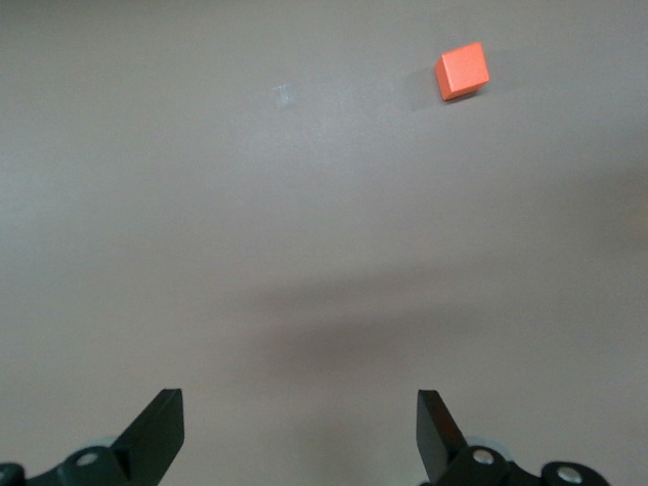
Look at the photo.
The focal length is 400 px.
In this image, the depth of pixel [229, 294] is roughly 59.9 centimetres.
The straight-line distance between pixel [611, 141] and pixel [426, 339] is 37.5 centimetres.
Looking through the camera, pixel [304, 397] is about 61.1 centimetres away.
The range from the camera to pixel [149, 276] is 60.5 centimetres.
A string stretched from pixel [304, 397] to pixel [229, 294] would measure 19.8 centimetres.
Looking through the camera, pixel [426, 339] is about 58.7 centimetres away.
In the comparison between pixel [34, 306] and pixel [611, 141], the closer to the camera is pixel [611, 141].
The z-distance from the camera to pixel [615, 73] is 52.7 centimetres.
